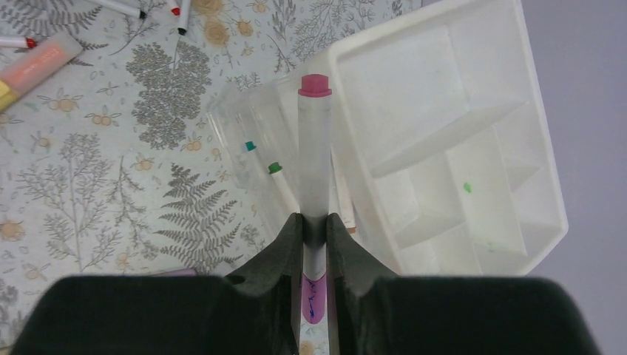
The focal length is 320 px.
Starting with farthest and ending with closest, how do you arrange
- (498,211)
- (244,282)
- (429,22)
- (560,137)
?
(560,137) > (498,211) > (429,22) > (244,282)

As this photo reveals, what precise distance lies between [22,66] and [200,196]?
0.680 ft

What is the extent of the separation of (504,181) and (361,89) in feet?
0.472

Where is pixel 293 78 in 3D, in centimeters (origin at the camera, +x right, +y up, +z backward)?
(-2.0, 9.3, -28.8)

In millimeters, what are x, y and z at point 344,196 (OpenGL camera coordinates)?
(27, -15, -310)

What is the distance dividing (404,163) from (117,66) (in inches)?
12.70

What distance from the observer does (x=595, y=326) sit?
1.169 ft

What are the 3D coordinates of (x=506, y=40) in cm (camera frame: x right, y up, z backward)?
(15.9, 11.8, -26.5)

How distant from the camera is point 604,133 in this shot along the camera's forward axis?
0.343 meters

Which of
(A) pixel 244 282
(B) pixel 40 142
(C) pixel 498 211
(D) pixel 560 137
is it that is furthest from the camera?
(D) pixel 560 137

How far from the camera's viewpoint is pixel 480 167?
280 mm

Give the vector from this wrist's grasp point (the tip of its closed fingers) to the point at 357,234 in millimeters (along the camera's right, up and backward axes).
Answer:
(42, -36, -172)

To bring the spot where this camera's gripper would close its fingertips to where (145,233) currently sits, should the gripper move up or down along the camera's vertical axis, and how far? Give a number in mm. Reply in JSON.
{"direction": "down", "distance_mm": 41}

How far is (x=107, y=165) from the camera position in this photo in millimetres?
345

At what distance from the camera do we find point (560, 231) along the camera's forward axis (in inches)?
11.62

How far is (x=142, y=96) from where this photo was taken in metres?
0.359

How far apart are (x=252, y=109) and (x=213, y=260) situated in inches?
7.82

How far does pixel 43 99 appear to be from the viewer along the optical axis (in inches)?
12.46

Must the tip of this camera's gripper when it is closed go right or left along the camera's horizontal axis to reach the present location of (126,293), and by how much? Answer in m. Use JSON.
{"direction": "left", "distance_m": 0.018}

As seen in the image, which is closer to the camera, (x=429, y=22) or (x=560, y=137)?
(x=429, y=22)

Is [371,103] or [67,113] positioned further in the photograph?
[67,113]

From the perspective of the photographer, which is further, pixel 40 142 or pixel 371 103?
pixel 40 142

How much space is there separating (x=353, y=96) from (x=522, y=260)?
0.675 feet

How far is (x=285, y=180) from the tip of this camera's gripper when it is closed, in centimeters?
13.4

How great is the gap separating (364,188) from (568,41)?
335 mm

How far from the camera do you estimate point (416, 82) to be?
283 mm

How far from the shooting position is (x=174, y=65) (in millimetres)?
374
